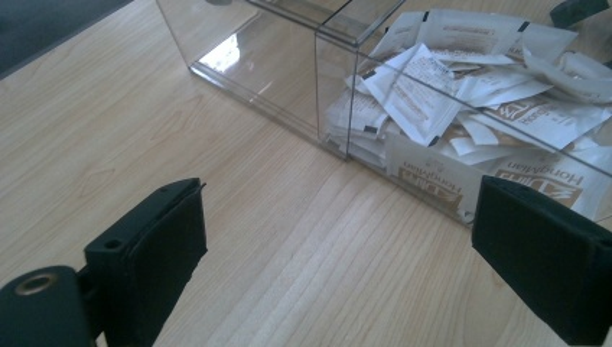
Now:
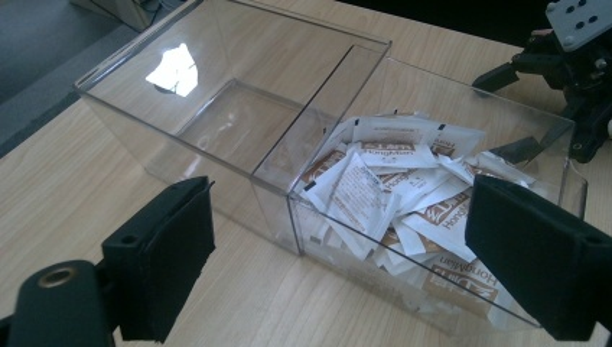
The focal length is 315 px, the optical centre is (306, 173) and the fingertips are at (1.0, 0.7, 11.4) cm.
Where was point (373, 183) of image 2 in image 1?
[441, 73]
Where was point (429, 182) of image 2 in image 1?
[504, 81]
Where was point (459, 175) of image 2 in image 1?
[541, 74]
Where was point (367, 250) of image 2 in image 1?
[430, 138]
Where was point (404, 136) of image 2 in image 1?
[475, 42]
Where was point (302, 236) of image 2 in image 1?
[355, 128]
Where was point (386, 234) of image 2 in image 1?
[448, 129]
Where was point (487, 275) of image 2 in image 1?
[568, 175]
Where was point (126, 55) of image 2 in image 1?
out of view
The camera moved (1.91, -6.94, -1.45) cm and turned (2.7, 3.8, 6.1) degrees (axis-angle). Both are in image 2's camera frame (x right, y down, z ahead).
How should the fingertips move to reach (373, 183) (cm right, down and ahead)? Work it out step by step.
In image 1: (441, 73)
Lens distortion: small
Without the rotation = (441, 73) rotated by (-2.7, -3.8, -6.1) degrees = (405, 79)
Shift in y = 79 - 183 = -104 px
Pixels from centre = 79 - 173 = -94 px
Depth = (focal length × move down - pixels from centre × move ahead) / shift = (315 × (-6.94) - (-94) × (-1.45)) / (-104) = (-2186.1 - 136.3) / (-104) = -2322.4 / (-104) = 22.3 cm
Right of the camera = (x - centre x) × depth / focal length = (373 - 306) × 22.3 / 315 = 4.7 cm
Down from the camera = (y - centre y) × depth / focal length = (183 - 173) × 22.3 / 315 = 0.7 cm
From the fingertips = (right, down, depth) - fingertips = (4.7, 0.7, 22.3) - (1.0, 0.7, 11.4) = (3.7, 0.0, 10.9) cm
If I closed now, would that point be between the fingertips? no
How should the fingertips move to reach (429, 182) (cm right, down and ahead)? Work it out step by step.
In image 1: (504, 81)
Lens distortion: small
Without the rotation = (504, 81) rotated by (-2.7, -3.8, -6.1) degrees = (464, 82)
Shift in y = 82 - 182 = -100 px
Pixels from centre = 82 - 173 = -91 px
Depth = (focal length × move down - pixels from centre × move ahead) / shift = (315 × (-6.94) - (-91) × (-1.45)) / (-100) = (-2186.1 - 131.95) / (-100) = -2318.05 / (-100) = 23.2 cm
Right of the camera = (x - centre x) × depth / focal length = (429 - 306) × 23.2 / 315 = 9.1 cm
Down from the camera = (y - centre y) × depth / focal length = (182 - 173) × 23.2 / 315 = 0.7 cm
From the fingertips = (right, down, depth) - fingertips = (9.1, 0.7, 23.2) - (1.0, 0.7, 11.4) = (8.1, 0.0, 11.8) cm
If I closed now, would that point be between the fingertips? no
